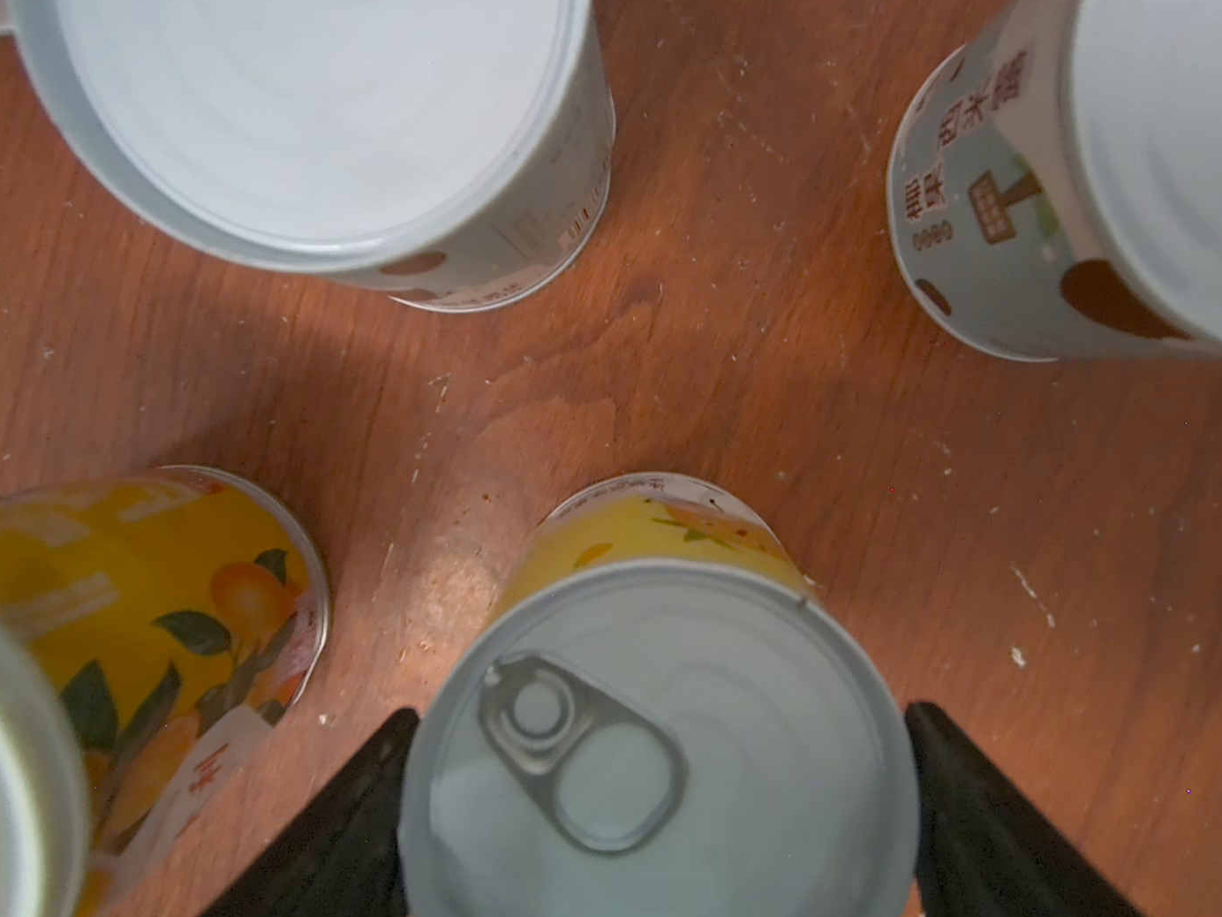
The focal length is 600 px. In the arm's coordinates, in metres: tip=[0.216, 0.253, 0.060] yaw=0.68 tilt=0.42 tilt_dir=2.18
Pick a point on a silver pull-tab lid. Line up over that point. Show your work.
Silver pull-tab lid: pixel (655, 782)
Spot straight below the gripper: (654, 739)
Gap right in the image ≈ 0.000 m
Gap up in the image ≈ 0.000 m
Image right, in the arm's axes = (cos(yaw), sin(yaw)) = (cos(0.68), sin(0.68)) = (0.778, 0.629)
Image up, in the arm's axes = (-sin(yaw), cos(yaw)) = (-0.629, 0.778)
Move = gap right × image right + gap up × image up = 0.000 × (0.778, 0.629) + 0.000 × (-0.629, 0.778) = (0.000, 0.000) m
Target = tip + move = (0.216, 0.253) + (0.000, 0.000) = (0.216, 0.253) m
Distance to move = √(0.000² + 0.000²) = 0.000 m
Lined up to begin with (within 0.02 m)? 0.000 < 0.02, so yes
